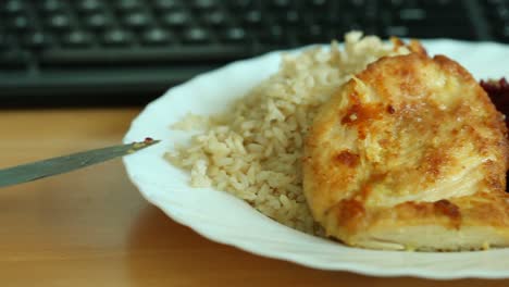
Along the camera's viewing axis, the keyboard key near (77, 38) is 72.0 centimeters out.
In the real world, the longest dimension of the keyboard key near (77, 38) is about 1.8 centimeters.
